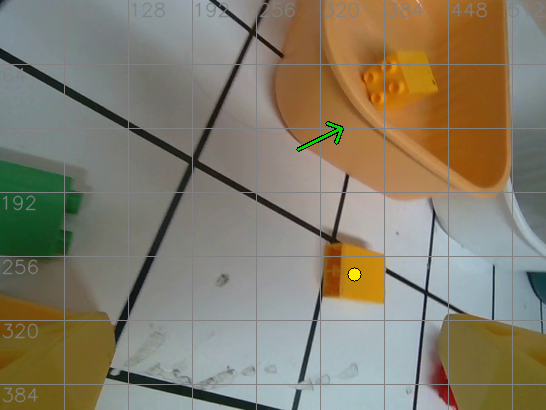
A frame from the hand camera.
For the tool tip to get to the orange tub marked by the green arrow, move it 3 centimeters to the right, 3 centimeters up and 11 centimeters forward.
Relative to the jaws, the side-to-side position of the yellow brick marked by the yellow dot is 5 centimeters to the right.
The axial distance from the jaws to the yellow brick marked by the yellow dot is 9 centimeters.
